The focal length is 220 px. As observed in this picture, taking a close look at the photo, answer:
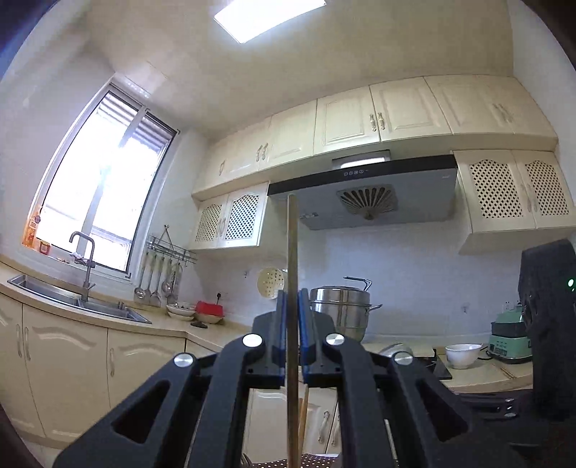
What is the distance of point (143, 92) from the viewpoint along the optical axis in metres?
1.065

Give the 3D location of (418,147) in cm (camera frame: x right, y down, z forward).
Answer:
(57.2, -41.0, 79.4)

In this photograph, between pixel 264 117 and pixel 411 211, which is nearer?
pixel 411 211

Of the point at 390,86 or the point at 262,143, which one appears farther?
the point at 262,143

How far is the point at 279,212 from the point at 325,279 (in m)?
0.437

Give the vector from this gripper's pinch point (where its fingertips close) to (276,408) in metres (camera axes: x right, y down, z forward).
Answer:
(-0.040, 0.491, 0.416)

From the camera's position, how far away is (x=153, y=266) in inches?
48.50

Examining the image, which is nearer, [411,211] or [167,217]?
[411,211]

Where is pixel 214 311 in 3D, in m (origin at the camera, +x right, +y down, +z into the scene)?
(-0.470, 0.447, 1.280)

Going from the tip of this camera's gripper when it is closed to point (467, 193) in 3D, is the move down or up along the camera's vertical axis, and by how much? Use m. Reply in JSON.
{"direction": "up", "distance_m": 0.222}

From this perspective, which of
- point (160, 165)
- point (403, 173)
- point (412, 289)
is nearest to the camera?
point (403, 173)

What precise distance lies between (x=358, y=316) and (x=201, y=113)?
1.675m

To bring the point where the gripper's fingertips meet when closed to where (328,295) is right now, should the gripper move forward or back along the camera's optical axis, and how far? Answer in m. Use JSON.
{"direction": "forward", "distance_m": 0.623}

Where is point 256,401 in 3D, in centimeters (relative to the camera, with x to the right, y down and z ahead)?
(-10.9, 54.1, 59.3)

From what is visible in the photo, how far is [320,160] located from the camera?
1.012 metres

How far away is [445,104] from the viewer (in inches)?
27.85

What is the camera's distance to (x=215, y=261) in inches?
61.22

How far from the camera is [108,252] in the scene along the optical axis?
1.047m

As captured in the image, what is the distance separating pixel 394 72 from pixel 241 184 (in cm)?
115.6

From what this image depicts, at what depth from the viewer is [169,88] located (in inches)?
43.92

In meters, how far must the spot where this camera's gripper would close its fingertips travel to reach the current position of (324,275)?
1.023

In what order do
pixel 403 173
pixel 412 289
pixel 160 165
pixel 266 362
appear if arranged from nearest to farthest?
pixel 266 362 → pixel 403 173 → pixel 412 289 → pixel 160 165

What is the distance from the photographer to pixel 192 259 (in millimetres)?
1461

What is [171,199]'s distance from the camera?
1.361m

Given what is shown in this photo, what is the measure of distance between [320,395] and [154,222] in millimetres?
1344

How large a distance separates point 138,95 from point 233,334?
5.742ft

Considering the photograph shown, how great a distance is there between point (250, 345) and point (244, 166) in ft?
4.232
